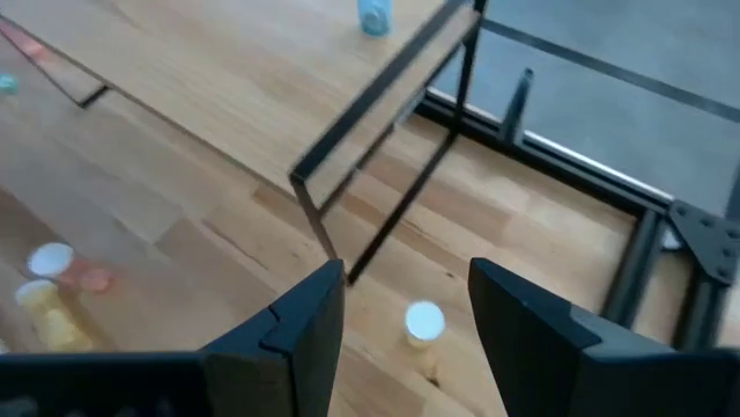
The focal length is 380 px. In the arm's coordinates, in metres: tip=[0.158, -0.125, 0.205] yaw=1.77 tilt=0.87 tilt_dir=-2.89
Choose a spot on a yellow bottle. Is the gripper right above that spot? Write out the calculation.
Yellow bottle: at (424, 327)
Going straight down, the gripper lands at: (409, 367)
Error right in the image ≈ 0.011 m
Error up in the image ≈ 0.018 m
Image right, in the arm's axes = (cos(yaw), sin(yaw)) = (cos(1.77), sin(1.77)) = (-0.198, 0.980)
Image up, in the arm's axes = (-sin(yaw), cos(yaw)) = (-0.980, -0.198)
Move = error right × image right + error up × image up = 0.011 × (-0.198, 0.980) + 0.018 × (-0.980, -0.198) = (-0.020, 0.007) m
Target = tip + move = (0.158, -0.125) + (-0.020, 0.007) = (0.138, -0.118) m
Length of the move = √((-0.020)² + 0.007²) = 0.021 m
Lined up (within 0.02 m)? 0.021 ≥ 0.02, so no
